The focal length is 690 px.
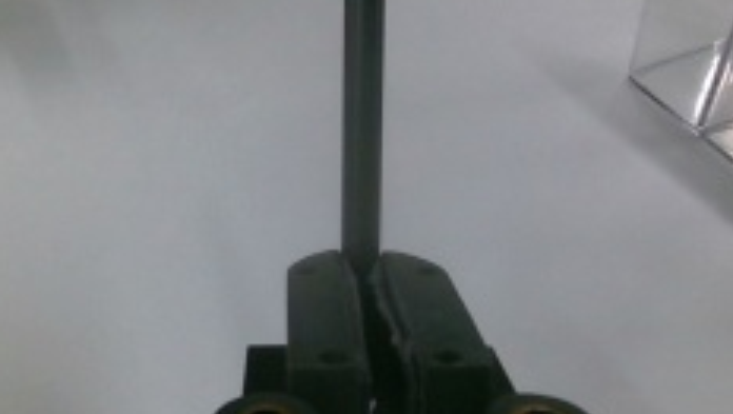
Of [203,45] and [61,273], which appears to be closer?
[61,273]

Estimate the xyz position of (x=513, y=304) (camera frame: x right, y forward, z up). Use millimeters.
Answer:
(43, 209, -30)

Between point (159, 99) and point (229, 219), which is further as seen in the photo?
point (159, 99)

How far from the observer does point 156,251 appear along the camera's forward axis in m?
0.237

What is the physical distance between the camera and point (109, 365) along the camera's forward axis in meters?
0.203

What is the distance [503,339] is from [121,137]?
18.0 cm

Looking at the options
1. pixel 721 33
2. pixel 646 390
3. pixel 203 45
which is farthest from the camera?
pixel 203 45

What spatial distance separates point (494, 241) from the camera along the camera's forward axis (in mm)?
227

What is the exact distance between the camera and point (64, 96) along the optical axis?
1.028 feet

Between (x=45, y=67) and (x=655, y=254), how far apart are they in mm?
285

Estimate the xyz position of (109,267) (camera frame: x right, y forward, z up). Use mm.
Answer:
(-90, 233, -21)

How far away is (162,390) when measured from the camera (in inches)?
7.68

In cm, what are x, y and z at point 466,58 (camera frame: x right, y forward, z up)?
(4.1, 30.2, 6.2)

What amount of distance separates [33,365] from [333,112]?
15.0 centimetres

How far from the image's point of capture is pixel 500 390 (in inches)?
2.95

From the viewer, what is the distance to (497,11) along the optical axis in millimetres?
327

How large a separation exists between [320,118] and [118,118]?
0.091 metres

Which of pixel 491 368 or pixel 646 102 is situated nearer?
pixel 491 368

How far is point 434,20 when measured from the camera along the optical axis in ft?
1.072

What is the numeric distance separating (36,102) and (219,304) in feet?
0.536

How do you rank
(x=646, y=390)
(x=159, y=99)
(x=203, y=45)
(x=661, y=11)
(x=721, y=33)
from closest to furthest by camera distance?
(x=646, y=390)
(x=721, y=33)
(x=661, y=11)
(x=159, y=99)
(x=203, y=45)

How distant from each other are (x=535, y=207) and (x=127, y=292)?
0.459 ft

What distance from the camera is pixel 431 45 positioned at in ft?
1.026
